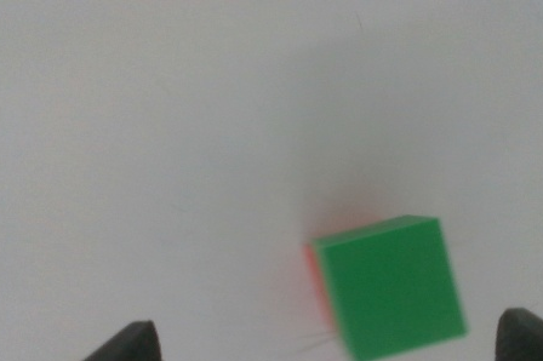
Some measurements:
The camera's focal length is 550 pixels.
- Does the end effector need a leftward or rightward shift to align with the green cube seen at column 393, row 288?
Options: left | right
- right
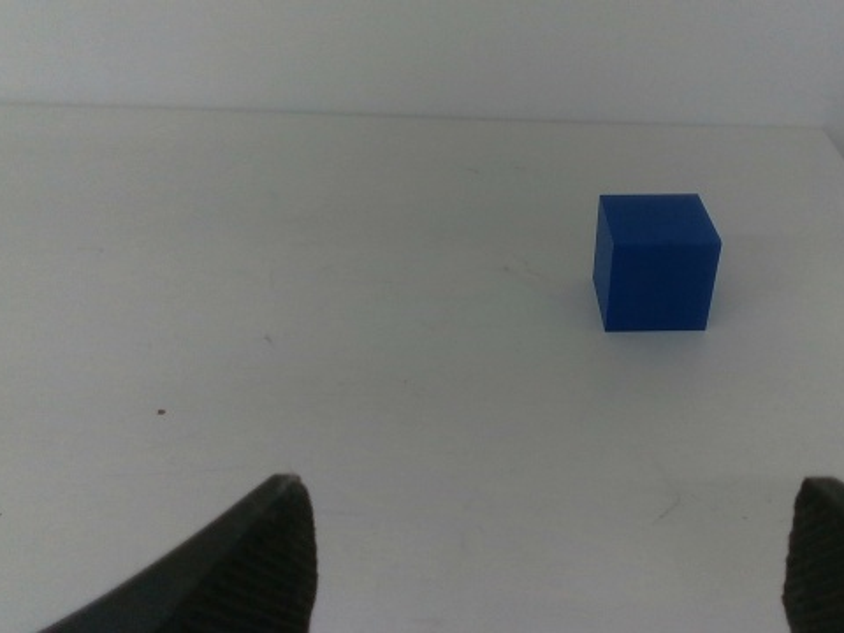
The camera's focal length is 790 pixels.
- Does the end effector need a leftward or rightward shift to align with the blue cube?
Options: left | right
- right
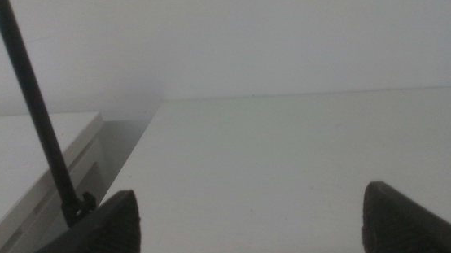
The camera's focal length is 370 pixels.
- Does the end effector need a leftward or rightward shift to align with the thin black rod seen at column 31, row 102?
Options: right | left
- left
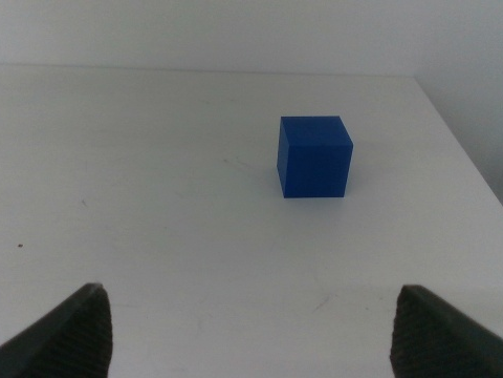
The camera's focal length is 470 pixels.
- Does the end effector need a leftward or rightward shift to align with the dark-blue cube?
Options: right | left
- right
